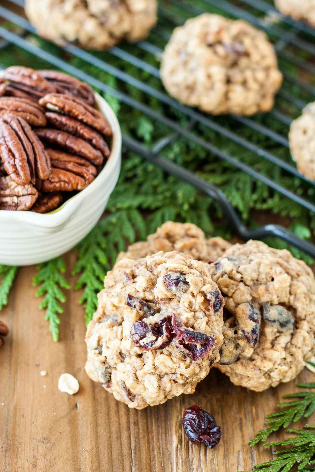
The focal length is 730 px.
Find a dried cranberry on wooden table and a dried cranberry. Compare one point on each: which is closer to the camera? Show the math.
Dried cranberry on wooden table: pixel (201, 426), depth ≈ 31.1 cm
Dried cranberry: pixel (191, 341), depth ≈ 27.7 cm
Compare the depths: 27.7 < 31.1
Answer: dried cranberry
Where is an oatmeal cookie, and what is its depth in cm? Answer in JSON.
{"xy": [155, 329], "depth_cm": 28.6}
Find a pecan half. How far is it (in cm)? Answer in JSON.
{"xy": [77, 110], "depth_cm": 32.4}
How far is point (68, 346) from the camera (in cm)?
34.0
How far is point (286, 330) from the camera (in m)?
0.311
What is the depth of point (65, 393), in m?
0.324
